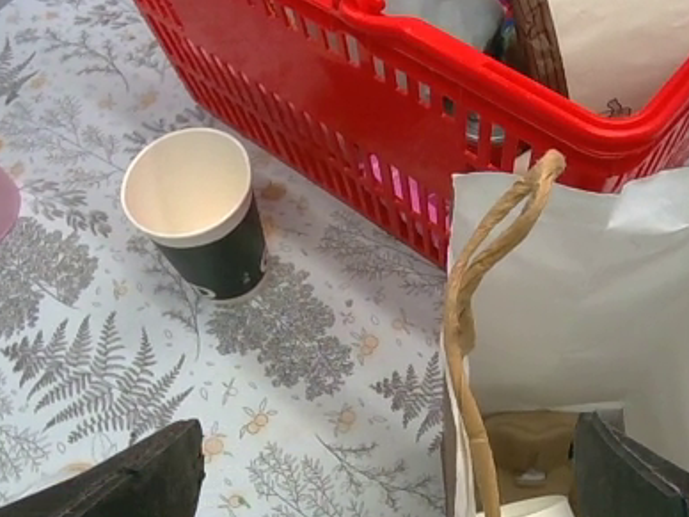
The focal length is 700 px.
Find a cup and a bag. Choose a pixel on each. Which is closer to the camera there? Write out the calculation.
Cup: at (185, 190), depth: about 49.6 cm
Bag: at (673, 302), depth: about 29.0 cm
Depths: 29.0 < 49.6
Answer: bag
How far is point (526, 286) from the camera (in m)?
0.28
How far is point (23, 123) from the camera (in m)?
0.64
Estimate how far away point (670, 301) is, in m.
0.29
